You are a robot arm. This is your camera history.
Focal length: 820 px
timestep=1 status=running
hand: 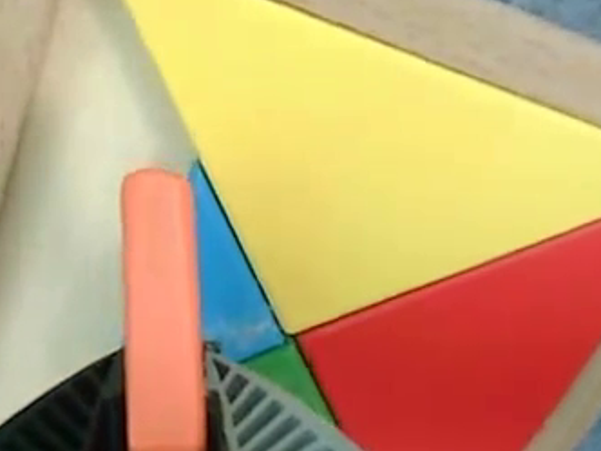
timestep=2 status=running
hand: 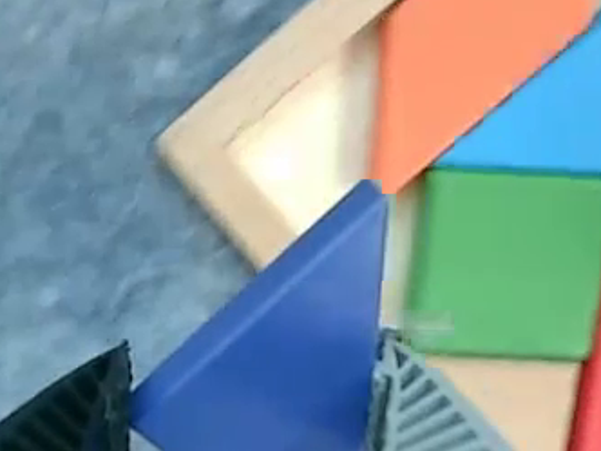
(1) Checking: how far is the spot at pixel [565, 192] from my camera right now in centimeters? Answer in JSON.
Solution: {"estimate_cm": 15.9}
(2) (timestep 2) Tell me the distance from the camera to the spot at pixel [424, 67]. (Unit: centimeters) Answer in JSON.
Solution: {"estimate_cm": 15.2}
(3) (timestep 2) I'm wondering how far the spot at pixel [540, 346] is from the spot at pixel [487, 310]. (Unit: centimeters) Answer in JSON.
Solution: {"estimate_cm": 1.3}
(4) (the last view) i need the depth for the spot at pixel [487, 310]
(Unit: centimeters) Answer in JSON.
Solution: {"estimate_cm": 16.2}
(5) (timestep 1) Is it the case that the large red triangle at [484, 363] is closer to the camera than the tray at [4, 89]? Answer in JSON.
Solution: {"estimate": false}
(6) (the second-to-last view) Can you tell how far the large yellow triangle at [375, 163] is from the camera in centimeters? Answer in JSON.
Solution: {"estimate_cm": 12.5}
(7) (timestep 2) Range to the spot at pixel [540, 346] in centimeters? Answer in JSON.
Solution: {"estimate_cm": 16.4}
